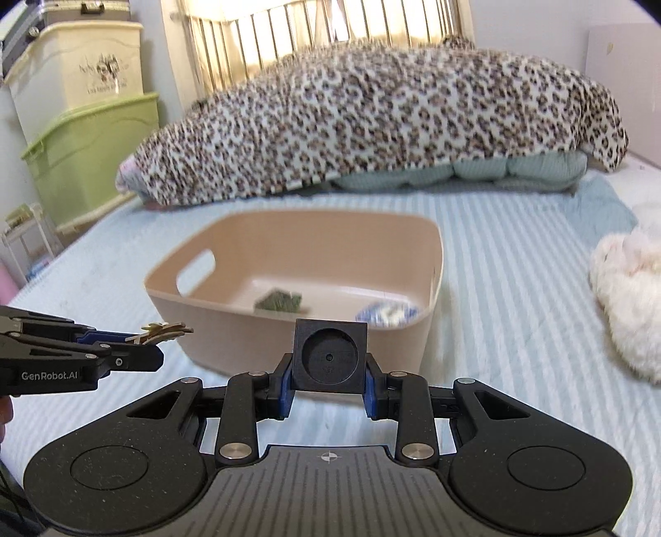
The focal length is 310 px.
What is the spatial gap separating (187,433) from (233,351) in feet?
0.70

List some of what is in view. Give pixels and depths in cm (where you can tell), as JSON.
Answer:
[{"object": "black cube", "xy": [329, 355], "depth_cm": 12.0}, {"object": "fluffy white plush toy", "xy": [628, 298]}, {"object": "green packet", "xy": [279, 300], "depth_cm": 38.7}, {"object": "blue-white packet", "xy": [388, 313], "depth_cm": 33.9}, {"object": "leopard-print blanket", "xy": [372, 120], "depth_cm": 60.9}]

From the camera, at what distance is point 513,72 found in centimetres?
47.9

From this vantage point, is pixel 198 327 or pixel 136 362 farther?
pixel 198 327

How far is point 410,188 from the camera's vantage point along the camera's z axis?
0.72 meters

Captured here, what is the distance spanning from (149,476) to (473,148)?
742 millimetres

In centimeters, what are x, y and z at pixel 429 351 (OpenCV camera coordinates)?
(10.6, 6.6, 31.5)

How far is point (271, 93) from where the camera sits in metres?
0.69

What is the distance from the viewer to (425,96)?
0.56 m

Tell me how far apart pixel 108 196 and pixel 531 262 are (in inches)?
56.58

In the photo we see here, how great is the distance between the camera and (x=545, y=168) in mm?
572

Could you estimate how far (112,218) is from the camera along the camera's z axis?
0.96 meters

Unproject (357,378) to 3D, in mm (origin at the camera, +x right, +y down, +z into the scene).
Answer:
(10, 34, 113)

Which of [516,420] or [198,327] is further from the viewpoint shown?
[198,327]

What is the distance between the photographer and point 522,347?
28.9cm

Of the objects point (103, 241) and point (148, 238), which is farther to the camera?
point (103, 241)

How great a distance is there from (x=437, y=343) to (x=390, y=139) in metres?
0.50

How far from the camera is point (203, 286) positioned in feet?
1.28
